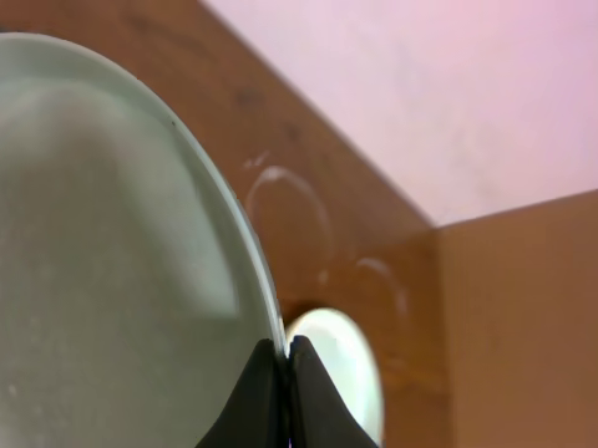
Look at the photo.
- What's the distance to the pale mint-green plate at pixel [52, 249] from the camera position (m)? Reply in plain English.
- The range from the camera to the pale mint-green plate at pixel [52, 249] is 0.103 m.
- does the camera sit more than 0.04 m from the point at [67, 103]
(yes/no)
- yes
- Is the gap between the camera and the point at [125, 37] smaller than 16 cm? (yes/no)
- no
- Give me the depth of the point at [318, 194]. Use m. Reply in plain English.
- Relative to the camera, the point at [318, 194] sits at a depth of 0.553 m.
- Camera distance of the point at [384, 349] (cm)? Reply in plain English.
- The distance between the lens and the point at [384, 349] is 57.9 cm.
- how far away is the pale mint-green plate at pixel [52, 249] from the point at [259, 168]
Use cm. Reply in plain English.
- distance from the point at [259, 168] to the pale mint-green plate at pixel [52, 249] is roughly 37.4 cm
